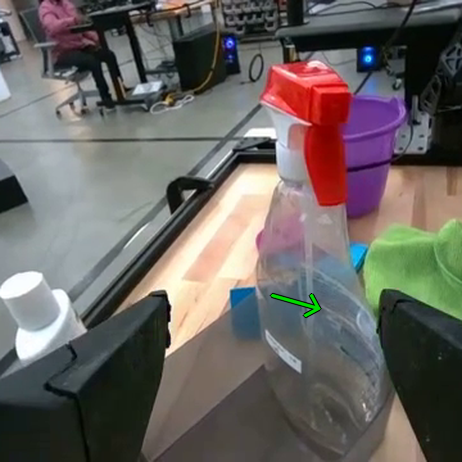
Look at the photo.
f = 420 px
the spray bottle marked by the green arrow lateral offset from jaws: Right: 0.04 metres.
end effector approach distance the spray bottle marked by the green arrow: 0.12 metres.
